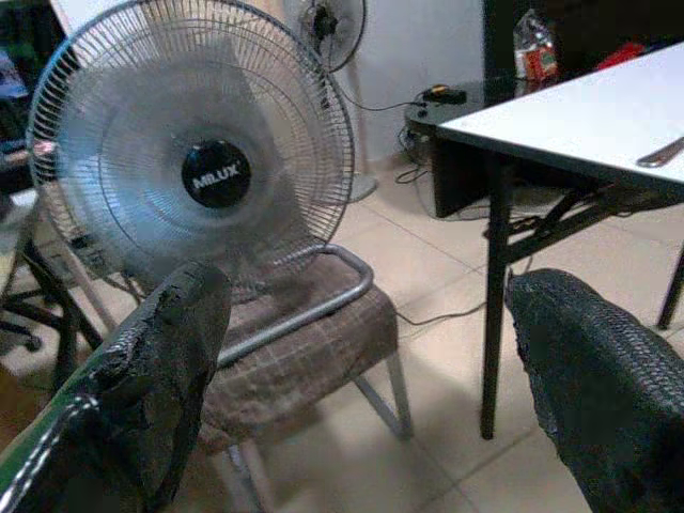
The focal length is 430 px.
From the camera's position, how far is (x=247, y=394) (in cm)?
64.6

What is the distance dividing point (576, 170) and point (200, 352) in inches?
17.65

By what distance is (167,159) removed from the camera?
0.529 metres

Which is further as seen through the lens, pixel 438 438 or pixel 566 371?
pixel 438 438

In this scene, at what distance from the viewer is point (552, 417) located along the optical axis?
0.084 meters

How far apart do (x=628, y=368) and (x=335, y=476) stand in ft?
2.950

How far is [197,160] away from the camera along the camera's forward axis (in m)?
0.536

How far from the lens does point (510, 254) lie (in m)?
0.646

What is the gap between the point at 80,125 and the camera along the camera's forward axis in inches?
19.84

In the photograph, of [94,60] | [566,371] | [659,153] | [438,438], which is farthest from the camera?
[438,438]

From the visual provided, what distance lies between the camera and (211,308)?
0.089 metres

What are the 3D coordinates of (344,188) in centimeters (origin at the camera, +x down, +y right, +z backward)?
(-9.5, 0.6, -65.0)

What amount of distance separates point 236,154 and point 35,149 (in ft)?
0.747

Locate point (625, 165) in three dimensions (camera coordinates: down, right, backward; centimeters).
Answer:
(-7.9, 26.0, -39.1)

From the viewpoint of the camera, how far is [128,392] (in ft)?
0.198

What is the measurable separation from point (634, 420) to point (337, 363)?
656mm

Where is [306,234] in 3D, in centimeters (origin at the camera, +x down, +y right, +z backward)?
(-2.7, -5.2, -66.4)

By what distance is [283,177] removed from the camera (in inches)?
22.95

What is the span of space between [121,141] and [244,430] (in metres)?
0.453

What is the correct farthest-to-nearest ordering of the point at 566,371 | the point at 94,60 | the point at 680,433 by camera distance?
the point at 94,60
the point at 566,371
the point at 680,433

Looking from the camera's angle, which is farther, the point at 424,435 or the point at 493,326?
the point at 424,435

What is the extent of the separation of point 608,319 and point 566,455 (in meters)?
0.028

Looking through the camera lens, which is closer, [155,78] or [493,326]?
[155,78]
